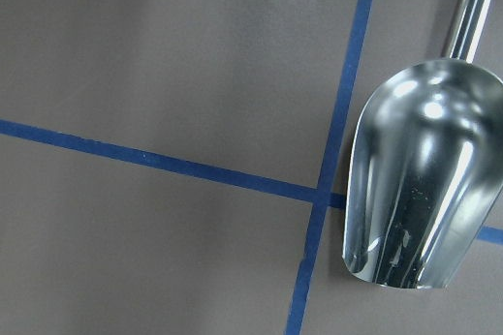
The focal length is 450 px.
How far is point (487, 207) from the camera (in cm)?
28.3
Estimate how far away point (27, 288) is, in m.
0.312
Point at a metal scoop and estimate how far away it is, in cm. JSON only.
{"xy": [430, 169], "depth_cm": 28.5}
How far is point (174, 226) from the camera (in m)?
0.313
